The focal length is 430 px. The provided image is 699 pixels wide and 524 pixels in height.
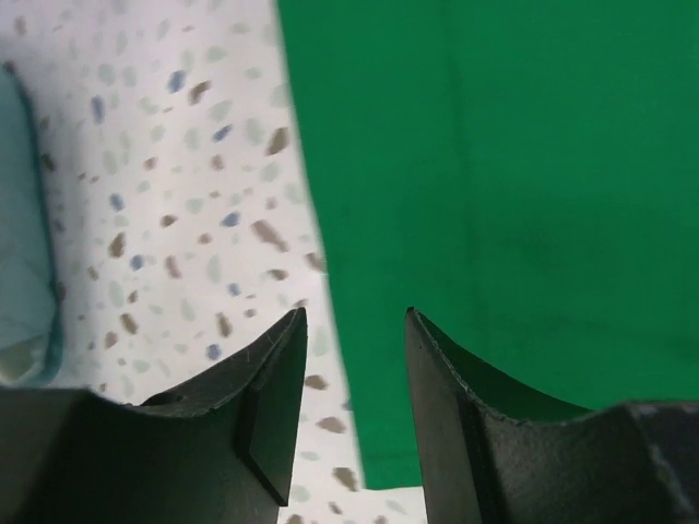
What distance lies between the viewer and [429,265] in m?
0.235

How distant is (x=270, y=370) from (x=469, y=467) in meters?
0.045

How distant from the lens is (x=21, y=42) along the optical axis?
1.181 ft

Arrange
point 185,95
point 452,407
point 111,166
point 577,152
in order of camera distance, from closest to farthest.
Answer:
1. point 452,407
2. point 577,152
3. point 185,95
4. point 111,166

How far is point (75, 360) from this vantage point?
409 millimetres

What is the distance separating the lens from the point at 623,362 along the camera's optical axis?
0.201m

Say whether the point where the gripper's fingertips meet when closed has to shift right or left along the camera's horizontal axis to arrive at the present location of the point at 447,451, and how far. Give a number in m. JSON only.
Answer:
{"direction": "right", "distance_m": 0.019}

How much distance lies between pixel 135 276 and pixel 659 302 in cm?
35.3

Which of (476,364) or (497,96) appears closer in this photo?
(476,364)

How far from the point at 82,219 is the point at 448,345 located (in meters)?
0.370

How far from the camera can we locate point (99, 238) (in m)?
0.359

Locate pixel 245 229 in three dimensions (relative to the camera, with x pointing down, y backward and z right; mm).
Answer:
(-26, -289, -76)

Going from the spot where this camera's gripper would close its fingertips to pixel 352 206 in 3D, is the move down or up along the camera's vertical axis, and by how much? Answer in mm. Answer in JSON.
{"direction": "up", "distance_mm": 54}

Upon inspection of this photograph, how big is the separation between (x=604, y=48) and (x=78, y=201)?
392 millimetres

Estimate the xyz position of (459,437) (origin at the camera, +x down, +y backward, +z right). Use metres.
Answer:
(0.029, -0.073, 0.017)

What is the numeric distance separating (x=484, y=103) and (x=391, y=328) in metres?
0.130

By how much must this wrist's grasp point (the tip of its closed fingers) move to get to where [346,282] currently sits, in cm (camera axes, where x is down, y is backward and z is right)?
(-1.0, -11.0, -0.6)

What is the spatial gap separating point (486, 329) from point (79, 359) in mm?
384

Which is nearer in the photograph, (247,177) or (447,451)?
(447,451)

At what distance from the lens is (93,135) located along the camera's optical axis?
1.121ft

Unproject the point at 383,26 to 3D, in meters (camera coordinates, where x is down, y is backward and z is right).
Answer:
(-0.126, -0.222, 0.013)

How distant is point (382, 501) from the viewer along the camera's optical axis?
0.917 ft

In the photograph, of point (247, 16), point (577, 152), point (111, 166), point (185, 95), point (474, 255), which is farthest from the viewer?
point (111, 166)

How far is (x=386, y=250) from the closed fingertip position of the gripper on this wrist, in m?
0.101

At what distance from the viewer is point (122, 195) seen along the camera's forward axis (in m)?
0.338

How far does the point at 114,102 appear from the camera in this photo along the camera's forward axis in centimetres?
32.4

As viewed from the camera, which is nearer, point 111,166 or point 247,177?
point 247,177
